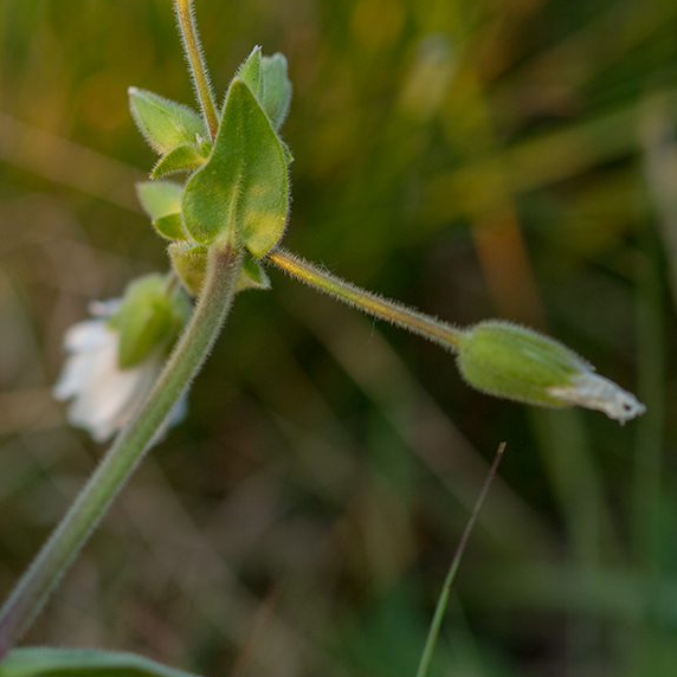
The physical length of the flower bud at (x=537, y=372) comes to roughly 1.2 centimeters.
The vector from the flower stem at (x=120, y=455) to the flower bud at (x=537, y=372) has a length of 2.6 centimeters.
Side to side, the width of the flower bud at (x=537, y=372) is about 0.4 centimeters.
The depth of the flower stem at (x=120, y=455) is 8.4 centimeters.
